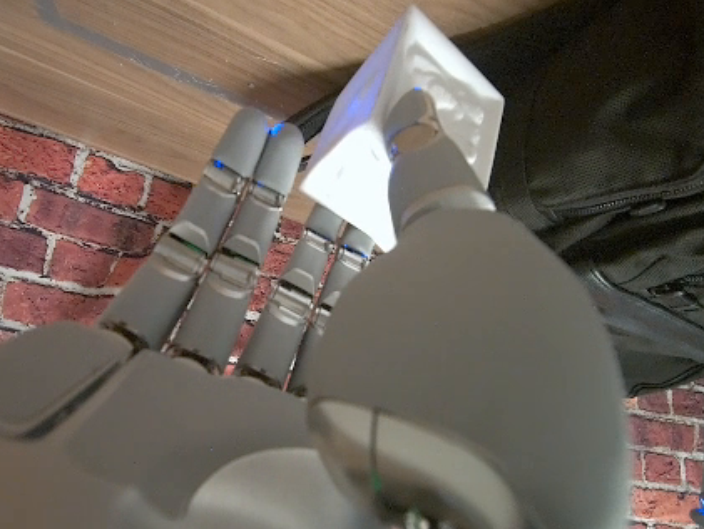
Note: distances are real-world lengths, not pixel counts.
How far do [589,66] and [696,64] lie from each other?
0.050 metres

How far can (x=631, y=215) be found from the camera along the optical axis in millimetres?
227

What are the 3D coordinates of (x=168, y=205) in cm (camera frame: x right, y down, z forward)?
(-31.4, -9.3, 60.1)

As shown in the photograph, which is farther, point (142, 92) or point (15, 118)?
point (15, 118)

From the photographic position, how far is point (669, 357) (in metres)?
0.391

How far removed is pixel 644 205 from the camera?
21.4 centimetres

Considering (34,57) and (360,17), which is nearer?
(360,17)

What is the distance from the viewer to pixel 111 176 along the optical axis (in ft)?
1.822

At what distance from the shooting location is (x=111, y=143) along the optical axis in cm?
50.3

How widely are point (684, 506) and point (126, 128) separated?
51.82 inches

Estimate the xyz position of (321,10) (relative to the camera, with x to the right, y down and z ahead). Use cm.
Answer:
(-2.3, -16.7, 27.5)

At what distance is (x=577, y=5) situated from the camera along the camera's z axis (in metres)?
0.246

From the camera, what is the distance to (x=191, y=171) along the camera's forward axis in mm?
547

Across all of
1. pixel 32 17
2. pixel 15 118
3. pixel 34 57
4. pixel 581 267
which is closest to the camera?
pixel 581 267

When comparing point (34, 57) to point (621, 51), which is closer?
point (621, 51)

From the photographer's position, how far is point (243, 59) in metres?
0.326

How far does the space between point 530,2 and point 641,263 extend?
158 millimetres

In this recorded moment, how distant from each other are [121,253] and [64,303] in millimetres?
109

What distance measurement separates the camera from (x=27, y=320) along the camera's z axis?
49.0 cm

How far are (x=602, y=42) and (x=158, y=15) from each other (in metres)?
0.308

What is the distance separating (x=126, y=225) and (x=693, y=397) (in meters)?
1.272

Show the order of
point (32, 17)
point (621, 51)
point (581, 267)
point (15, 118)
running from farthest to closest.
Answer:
point (15, 118)
point (32, 17)
point (581, 267)
point (621, 51)

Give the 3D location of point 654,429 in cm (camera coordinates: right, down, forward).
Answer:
(67.3, 34.7, 92.4)
